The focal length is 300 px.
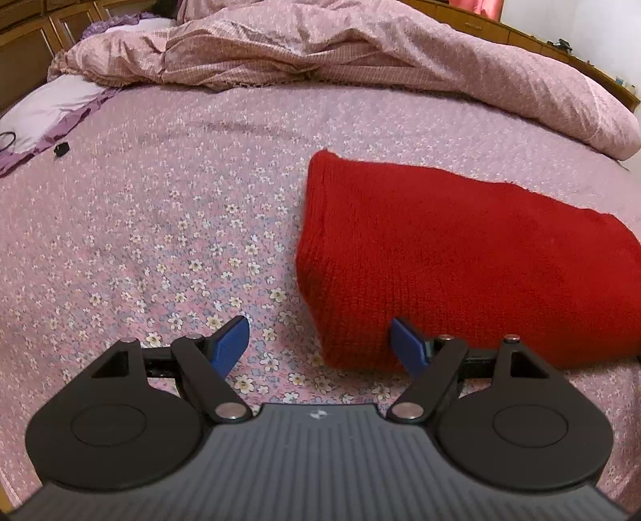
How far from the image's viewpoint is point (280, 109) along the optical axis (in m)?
0.438

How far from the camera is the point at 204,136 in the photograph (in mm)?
366

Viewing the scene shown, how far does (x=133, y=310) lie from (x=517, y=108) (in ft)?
2.599

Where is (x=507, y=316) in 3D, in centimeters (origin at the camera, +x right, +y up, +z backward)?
(11.0, -3.7, -14.8)

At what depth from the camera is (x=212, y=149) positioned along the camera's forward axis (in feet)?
1.119

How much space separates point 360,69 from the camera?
0.510 m

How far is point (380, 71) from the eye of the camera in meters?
0.512

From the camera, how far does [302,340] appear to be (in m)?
0.187

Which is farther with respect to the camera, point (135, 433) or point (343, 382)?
point (343, 382)

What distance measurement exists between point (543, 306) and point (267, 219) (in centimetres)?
22.7

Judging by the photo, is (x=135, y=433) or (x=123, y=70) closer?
(x=135, y=433)

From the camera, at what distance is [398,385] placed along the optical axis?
0.555 feet

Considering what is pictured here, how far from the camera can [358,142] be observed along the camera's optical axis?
1.226ft

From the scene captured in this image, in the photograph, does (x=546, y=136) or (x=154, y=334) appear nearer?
(x=154, y=334)

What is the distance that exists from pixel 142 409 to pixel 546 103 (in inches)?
32.54

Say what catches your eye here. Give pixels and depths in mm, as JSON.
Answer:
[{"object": "bunched pink duvet", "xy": [361, 48], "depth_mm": 480}, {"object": "red knitted garment", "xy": [460, 261], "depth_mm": 174}, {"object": "flowered pink bedsheet", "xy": [160, 220], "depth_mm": 249}]

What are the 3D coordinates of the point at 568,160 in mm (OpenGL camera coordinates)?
(518, 190, -439)

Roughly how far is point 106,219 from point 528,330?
0.367 meters
